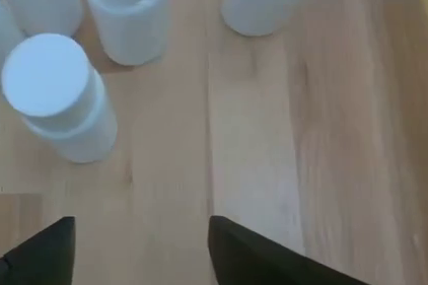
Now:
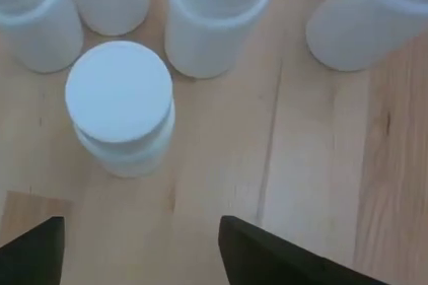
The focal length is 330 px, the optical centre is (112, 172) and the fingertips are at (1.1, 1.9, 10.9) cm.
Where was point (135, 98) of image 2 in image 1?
[59, 75]
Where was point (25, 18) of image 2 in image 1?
out of view
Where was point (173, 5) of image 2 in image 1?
[93, 4]
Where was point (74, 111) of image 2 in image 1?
[11, 97]
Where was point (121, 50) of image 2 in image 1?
[43, 40]
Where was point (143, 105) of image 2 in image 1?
[67, 81]
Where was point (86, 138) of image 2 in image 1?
[30, 121]
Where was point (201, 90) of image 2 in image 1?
[139, 76]
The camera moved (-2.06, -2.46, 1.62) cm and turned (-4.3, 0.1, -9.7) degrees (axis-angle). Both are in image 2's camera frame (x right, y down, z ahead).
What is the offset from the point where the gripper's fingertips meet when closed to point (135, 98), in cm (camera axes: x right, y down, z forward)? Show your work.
Match in image 1: (59, 75)
Lens distortion: small
Without the rotation = (59, 75) rotated by (4.3, -0.1, 9.7) degrees = (77, 40)
Shift in x = 77 - 135 = -58 px
Pixels from centre = 77 - 112 = -35 px
Depth = (focal length · move right - pixels from centre · move ahead) / shift = (330 · (-2.06) - (-35) · 1.62) / (-58) = (-679.8 - (-56.7)) / (-58) = -623.1 / (-58) = 10.7 cm
Right of the camera = (x - centre x) · depth / focal length = (135 - 112) · 10.7 / 330 = 0.7 cm
Down from the camera = (y - centre y) · depth / focal length = (98 - 172) · 10.7 / 330 = -2.4 cm
From the fingertips = (right, down, depth) - fingertips = (0.7, -2.4, 10.7) - (1.1, 1.9, 10.9) = (-0.4, -4.3, -0.2) cm
Would closing now pinch that exact spot? no
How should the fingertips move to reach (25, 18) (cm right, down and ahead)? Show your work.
Match in image 1: out of view, so can't triangulate
Estimated depth ≈ 13.9 cm
Right of the camera = (x - centre x) · depth / focal length = (25 - 112) · 13.9 / 330 = -3.7 cm
Down from the camera = (y - centre y) · depth / focal length = (18 - 172) · 13.9 / 330 = -6.5 cm
From the fingertips = (right, down, depth) - fingertips = (-3.7, -6.5, 13.9) - (1.1, 1.9, 10.9) = (-4.8, -8.4, 3.0) cm
Would closing now pinch that exact spot? no
